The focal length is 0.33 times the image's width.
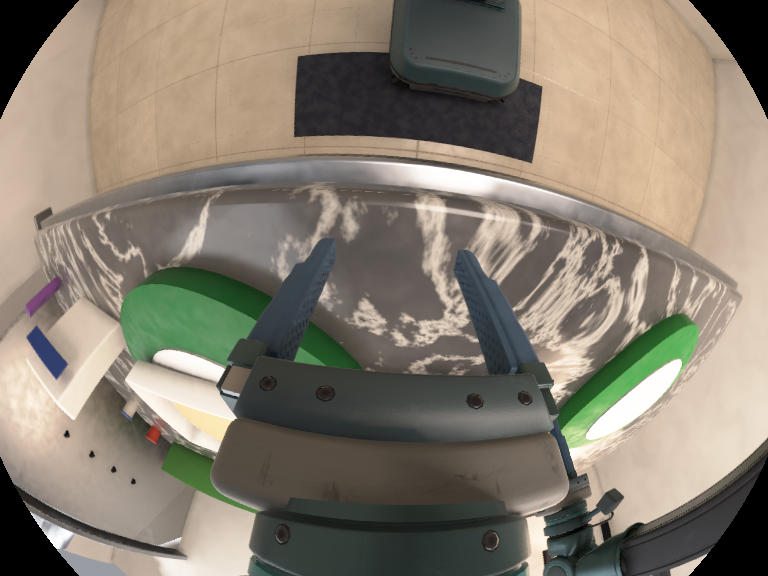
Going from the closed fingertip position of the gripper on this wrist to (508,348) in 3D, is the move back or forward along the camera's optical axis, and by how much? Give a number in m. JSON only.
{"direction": "back", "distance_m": 0.080}

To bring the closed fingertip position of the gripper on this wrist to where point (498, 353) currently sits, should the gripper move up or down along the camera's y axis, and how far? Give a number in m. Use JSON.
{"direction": "down", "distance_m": 0.048}

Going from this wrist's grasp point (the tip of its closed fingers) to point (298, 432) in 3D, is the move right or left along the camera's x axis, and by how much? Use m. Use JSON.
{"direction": "left", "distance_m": 0.027}

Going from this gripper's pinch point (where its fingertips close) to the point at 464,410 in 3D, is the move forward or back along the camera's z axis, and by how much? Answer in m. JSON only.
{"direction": "back", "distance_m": 0.113}

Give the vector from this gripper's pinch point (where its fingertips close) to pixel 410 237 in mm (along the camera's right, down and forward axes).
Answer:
(19, -29, 87)

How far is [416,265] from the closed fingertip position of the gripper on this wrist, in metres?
0.108

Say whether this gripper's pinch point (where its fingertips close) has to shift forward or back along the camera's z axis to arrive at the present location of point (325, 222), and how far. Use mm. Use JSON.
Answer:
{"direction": "forward", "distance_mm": 82}

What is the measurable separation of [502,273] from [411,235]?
117mm

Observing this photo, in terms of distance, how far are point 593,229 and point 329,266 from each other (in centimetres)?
32.2

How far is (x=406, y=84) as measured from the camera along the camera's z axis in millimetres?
759

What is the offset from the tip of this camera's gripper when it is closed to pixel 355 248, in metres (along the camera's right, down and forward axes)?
(-0.038, -0.019, 0.096)

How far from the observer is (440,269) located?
0.893 ft

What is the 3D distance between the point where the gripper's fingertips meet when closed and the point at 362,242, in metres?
0.100

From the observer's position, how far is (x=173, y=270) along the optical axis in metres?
0.275

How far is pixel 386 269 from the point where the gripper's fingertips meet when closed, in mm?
109

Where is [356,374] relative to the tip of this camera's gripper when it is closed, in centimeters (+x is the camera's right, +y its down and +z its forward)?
(-1.5, 4.4, -10.5)

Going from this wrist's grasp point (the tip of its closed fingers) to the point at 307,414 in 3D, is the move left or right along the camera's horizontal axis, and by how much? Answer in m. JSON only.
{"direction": "left", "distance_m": 0.025}

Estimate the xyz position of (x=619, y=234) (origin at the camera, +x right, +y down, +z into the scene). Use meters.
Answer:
(0.360, -0.082, 0.261)

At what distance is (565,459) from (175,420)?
2.502 ft

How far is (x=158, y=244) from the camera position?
0.264 metres
